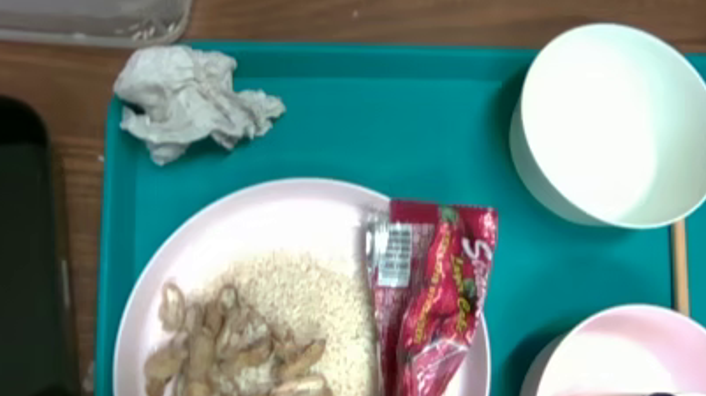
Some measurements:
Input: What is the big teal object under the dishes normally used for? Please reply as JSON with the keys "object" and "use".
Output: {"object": "tray", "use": "carrying and serving food and dishes"}
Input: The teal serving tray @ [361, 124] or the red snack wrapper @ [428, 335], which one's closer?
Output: the red snack wrapper
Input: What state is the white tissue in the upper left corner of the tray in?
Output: It is crumpled up into a loose wad.
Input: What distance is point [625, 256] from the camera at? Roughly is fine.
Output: 0.34 m
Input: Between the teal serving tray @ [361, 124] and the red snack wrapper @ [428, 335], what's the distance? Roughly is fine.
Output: 0.13 m
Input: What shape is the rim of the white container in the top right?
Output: Round
